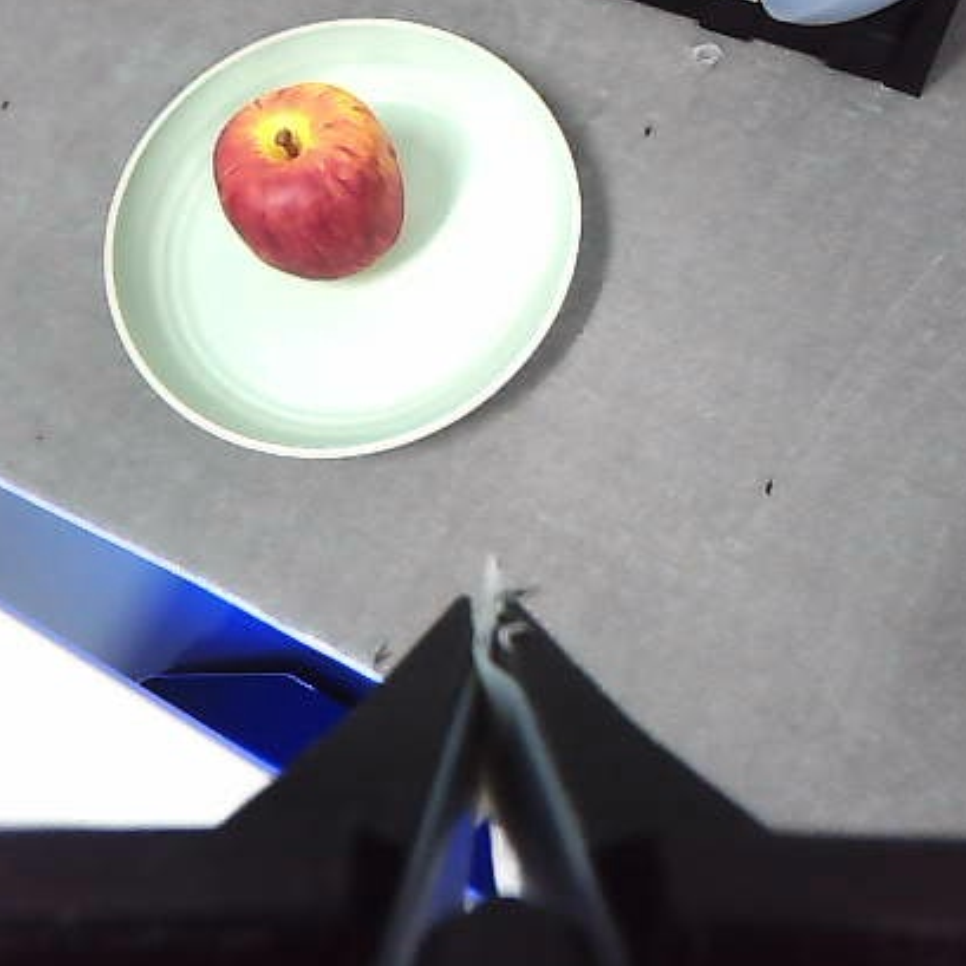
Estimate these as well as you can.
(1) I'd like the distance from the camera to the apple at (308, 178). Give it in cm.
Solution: Approximately 39.5cm
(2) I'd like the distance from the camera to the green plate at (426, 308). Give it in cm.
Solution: Approximately 44.4cm
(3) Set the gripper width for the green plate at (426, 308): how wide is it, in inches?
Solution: Approximately 7.9in
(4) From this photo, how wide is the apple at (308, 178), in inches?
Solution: Approximately 2.7in
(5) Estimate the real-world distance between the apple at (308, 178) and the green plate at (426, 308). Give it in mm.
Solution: Approximately 77mm
